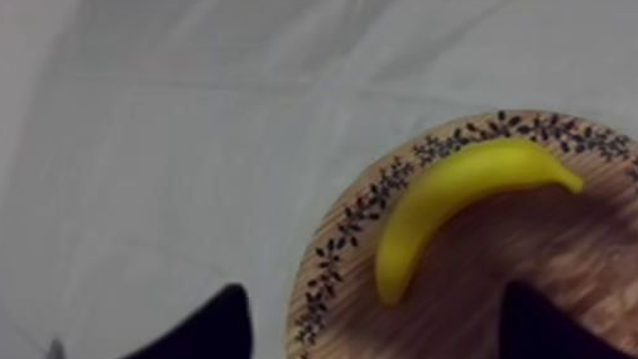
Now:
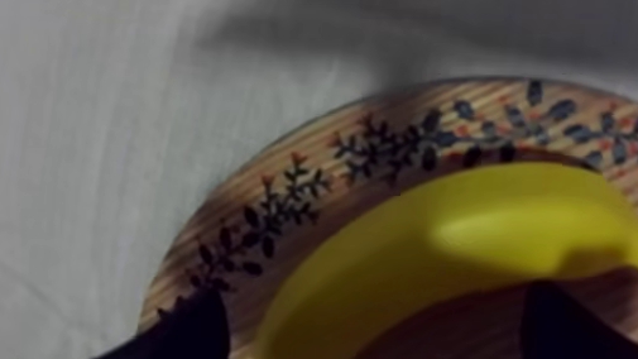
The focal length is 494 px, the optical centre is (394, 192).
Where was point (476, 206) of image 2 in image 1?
[475, 149]
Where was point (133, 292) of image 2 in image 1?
[296, 250]
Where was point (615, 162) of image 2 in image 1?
[543, 139]
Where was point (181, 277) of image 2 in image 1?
[333, 227]
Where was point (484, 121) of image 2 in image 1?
[480, 131]
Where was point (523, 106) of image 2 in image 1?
[497, 122]
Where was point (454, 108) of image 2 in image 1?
[466, 126]
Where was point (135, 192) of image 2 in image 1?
[303, 193]
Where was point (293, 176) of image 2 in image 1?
[395, 166]
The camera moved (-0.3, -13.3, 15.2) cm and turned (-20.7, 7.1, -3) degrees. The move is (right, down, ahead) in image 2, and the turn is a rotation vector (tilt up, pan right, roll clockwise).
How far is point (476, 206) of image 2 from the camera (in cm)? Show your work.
Match in image 1: (475, 149)
Lens distortion: small
Corrected for the turn = (475, 149) rotated by (20.7, -7.1, 3) degrees = (425, -40)
Shift in y = -40 - 206 = -246 px
Pixels from centre = -40 - 192 = -232 px
Depth = (focal length × move down - pixels from centre × move ahead) / shift = (494 × (-13.3) - (-232) × 15.2) / (-246) = (-6570.2 - (-3526.4)) / (-246) = -3043.8 / (-246) = 12.4 cm
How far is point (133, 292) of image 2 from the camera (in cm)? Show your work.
Match in image 1: (296, 250)
Lens distortion: too large to triangulate
Estimated depth ≈ 18.8 cm
